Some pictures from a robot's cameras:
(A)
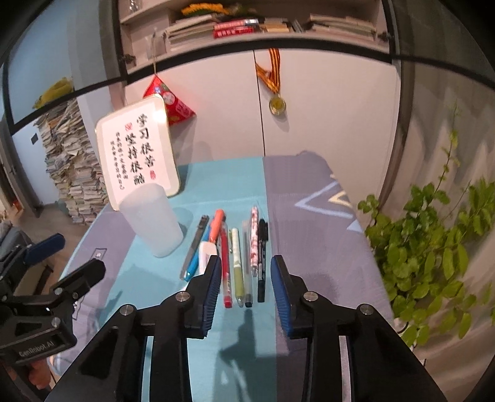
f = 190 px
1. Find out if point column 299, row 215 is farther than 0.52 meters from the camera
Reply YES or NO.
NO
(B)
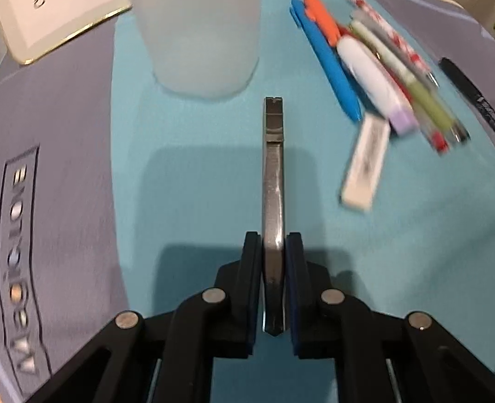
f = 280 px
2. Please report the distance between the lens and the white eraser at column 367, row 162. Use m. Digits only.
0.135
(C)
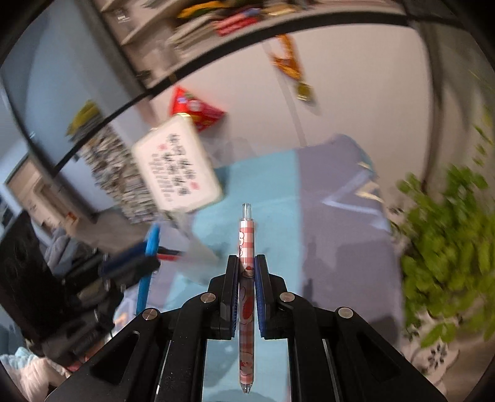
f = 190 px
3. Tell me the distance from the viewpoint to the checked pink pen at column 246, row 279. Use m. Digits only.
0.112
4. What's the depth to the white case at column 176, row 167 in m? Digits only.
0.448
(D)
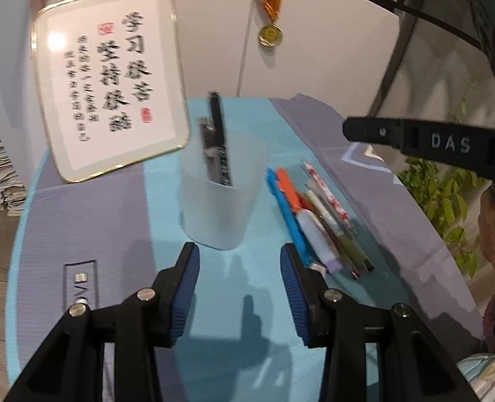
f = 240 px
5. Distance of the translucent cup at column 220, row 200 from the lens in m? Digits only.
0.176
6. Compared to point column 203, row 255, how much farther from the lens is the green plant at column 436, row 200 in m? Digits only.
0.309
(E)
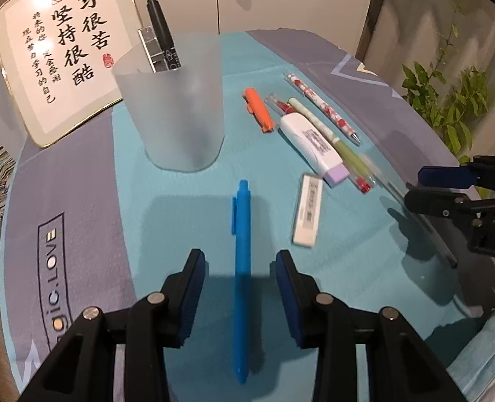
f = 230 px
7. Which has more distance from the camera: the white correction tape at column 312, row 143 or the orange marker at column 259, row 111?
orange marker
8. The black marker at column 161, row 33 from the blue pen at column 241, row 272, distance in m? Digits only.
0.177
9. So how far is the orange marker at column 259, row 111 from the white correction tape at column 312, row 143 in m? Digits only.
0.066
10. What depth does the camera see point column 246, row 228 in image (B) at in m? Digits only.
0.135
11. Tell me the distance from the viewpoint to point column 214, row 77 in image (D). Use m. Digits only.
0.585
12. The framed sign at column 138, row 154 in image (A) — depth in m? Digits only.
0.366
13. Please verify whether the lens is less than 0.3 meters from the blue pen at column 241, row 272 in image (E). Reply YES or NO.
YES
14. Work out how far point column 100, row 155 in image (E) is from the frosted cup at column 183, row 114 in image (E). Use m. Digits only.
0.124
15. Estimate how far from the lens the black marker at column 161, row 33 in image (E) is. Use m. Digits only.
0.121
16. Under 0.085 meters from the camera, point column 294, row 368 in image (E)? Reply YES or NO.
NO
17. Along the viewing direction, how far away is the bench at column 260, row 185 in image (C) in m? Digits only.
0.443
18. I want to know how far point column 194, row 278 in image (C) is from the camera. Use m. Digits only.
0.304
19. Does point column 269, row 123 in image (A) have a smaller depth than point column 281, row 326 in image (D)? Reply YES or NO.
NO
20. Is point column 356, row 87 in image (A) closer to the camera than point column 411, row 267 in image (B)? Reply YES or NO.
NO
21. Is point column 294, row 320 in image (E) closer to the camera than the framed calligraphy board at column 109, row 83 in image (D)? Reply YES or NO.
YES
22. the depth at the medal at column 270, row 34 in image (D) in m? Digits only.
0.506
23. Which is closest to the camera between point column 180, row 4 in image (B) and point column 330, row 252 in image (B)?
point column 180, row 4 in image (B)
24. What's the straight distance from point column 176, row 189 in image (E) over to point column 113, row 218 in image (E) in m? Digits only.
0.059
